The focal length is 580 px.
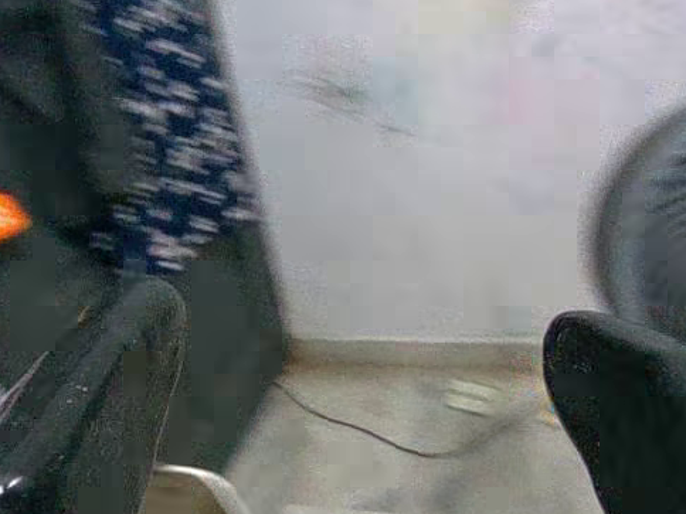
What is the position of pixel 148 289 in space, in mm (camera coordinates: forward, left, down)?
(90, 31, 5)

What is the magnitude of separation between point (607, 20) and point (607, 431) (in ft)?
3.833

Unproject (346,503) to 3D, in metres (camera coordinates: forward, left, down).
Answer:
(1.079, -0.006, 0.471)

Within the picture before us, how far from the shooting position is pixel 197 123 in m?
1.035

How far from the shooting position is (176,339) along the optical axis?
0.317ft

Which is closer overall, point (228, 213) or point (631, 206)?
point (631, 206)

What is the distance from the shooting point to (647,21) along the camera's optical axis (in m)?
1.054

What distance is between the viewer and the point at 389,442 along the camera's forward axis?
120.8 centimetres

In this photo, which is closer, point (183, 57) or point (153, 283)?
point (153, 283)

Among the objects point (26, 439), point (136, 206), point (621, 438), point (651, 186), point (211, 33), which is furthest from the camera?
point (211, 33)

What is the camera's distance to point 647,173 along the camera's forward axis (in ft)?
1.501

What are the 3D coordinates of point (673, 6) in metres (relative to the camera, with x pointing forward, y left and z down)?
(1.034, -0.577, -0.438)

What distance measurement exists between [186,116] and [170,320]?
989 mm

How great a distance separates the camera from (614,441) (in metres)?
0.081

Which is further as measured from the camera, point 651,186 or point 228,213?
point 228,213

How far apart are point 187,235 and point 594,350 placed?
3.204 feet

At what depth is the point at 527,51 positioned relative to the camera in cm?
111.9

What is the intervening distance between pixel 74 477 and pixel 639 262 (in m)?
0.500

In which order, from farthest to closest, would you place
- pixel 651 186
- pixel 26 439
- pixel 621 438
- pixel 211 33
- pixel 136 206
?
pixel 211 33
pixel 136 206
pixel 651 186
pixel 621 438
pixel 26 439

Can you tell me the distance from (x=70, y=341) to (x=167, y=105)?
0.979 m

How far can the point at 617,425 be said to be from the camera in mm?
80

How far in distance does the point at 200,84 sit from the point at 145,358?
103.3 centimetres

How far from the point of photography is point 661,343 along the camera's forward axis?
0.079 meters
